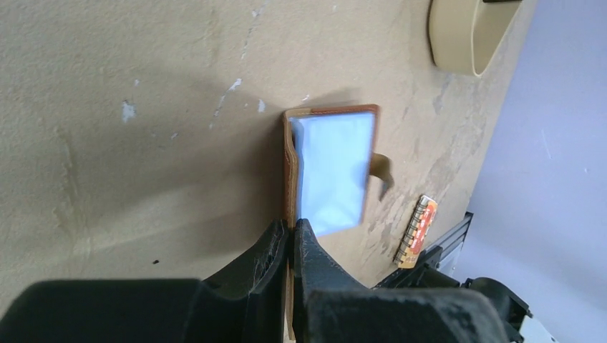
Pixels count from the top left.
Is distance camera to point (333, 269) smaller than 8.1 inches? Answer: yep
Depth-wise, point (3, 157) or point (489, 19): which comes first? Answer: point (3, 157)
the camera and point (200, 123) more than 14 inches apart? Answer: nope
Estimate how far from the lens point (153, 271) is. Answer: 6.3 inches
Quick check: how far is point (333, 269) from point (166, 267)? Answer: 4.7 inches
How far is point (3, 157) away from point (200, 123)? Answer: 2.9 inches
